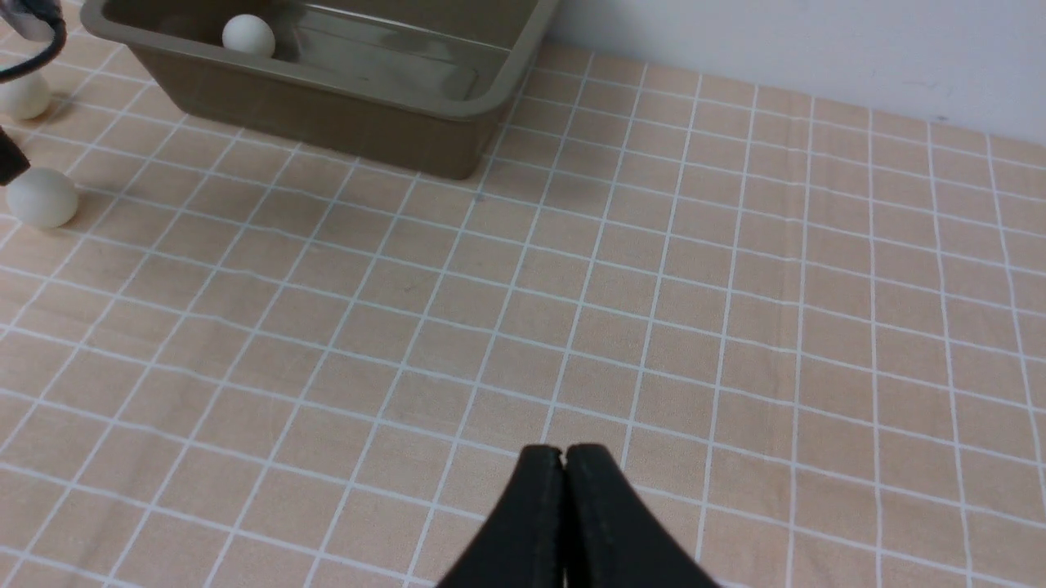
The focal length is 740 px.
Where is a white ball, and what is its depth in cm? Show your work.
Pixel: (42, 190)
Edges: (42, 167), (42, 227)
Size in pixels = 227 − 167 = 60 px
Physical size ≈ 4.0 cm
Distance = focal length × physical size / size in pixels = 740 × 4.0 / 60 = 49.3 cm
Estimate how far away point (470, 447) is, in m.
0.429
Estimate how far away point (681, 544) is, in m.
0.402
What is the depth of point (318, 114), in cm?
52.5
